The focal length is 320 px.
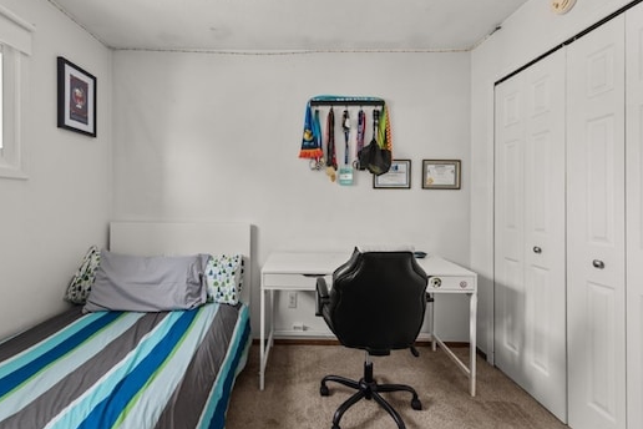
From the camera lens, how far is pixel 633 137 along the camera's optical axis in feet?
5.04

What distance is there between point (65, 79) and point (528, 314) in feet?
11.4

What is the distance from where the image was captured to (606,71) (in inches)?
64.9

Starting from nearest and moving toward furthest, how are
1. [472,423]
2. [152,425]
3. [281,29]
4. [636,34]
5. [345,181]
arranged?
[152,425]
[636,34]
[472,423]
[281,29]
[345,181]

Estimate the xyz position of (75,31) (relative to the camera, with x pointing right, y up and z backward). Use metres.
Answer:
(-1.80, 1.33, -2.09)

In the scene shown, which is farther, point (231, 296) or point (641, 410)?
point (231, 296)

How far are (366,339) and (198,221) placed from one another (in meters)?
1.69

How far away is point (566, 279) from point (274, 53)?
2606 millimetres

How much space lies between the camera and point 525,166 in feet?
7.29

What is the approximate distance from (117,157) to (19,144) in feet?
3.05

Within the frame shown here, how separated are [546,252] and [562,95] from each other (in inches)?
36.4

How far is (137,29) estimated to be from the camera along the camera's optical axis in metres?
2.24

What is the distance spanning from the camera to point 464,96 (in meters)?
2.81

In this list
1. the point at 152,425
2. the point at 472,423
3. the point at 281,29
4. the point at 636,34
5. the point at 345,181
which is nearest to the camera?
the point at 152,425

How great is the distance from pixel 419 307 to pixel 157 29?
2634mm

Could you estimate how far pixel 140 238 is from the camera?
2.56 m

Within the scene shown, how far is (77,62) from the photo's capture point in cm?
215

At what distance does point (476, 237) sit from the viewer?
2.78 m

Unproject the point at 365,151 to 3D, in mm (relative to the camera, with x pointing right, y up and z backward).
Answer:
(354, 534, -2677)

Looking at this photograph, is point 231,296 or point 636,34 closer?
point 636,34

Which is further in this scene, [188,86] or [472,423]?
[188,86]

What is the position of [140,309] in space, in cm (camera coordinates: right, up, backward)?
(-123, -64, -207)

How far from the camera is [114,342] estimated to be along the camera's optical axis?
1642 millimetres
